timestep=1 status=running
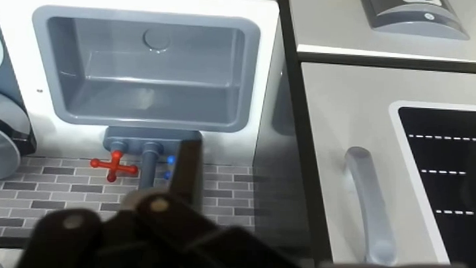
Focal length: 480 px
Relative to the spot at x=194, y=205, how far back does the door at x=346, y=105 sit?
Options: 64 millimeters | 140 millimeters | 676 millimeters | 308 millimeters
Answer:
308 millimeters
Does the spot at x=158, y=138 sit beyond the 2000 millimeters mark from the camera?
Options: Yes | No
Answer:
No
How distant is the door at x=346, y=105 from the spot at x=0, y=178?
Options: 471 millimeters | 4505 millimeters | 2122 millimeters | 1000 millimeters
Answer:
471 millimeters
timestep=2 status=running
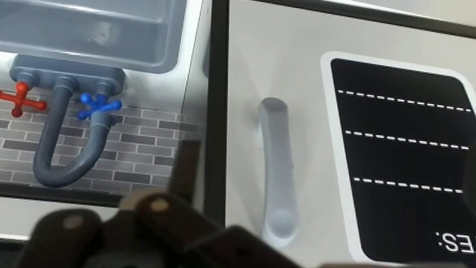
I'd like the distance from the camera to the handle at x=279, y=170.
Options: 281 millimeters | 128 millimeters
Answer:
281 millimeters
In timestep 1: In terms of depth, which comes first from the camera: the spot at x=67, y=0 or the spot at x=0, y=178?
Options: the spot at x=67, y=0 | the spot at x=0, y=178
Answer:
the spot at x=67, y=0
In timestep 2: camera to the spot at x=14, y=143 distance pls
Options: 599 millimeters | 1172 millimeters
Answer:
599 millimeters
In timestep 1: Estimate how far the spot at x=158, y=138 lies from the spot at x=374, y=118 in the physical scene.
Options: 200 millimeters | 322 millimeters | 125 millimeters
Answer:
322 millimeters
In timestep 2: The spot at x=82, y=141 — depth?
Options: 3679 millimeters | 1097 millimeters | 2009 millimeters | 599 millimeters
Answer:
599 millimeters
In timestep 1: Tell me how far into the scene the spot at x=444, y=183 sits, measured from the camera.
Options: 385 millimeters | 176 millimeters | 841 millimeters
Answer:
385 millimeters
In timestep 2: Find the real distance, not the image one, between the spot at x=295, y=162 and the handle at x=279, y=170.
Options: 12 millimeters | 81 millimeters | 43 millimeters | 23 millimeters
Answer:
43 millimeters
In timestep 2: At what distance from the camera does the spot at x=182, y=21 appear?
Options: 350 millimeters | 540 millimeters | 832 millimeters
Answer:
540 millimeters
